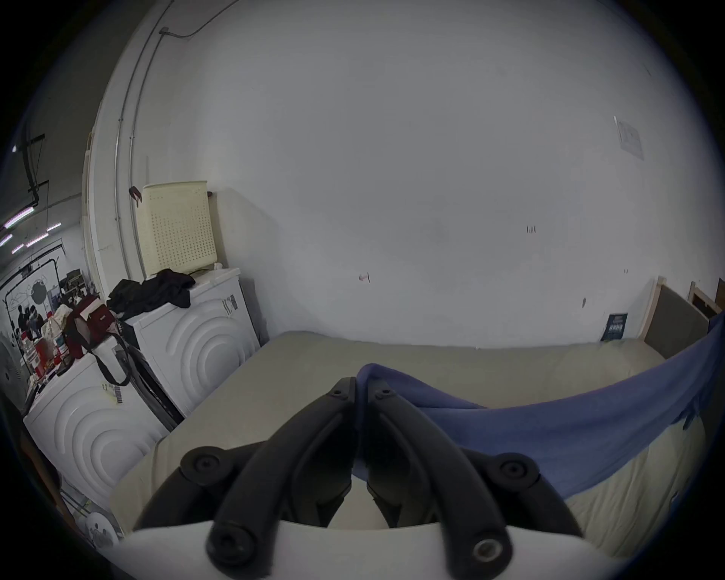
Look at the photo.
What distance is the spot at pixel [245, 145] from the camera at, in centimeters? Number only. 77.6
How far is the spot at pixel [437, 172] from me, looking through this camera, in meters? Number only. 0.626
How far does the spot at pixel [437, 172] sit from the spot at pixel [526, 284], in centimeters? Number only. 52.3
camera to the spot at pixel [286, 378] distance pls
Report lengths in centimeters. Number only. 67.9
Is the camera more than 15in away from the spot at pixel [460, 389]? Yes
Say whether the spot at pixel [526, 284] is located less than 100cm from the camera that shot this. Yes
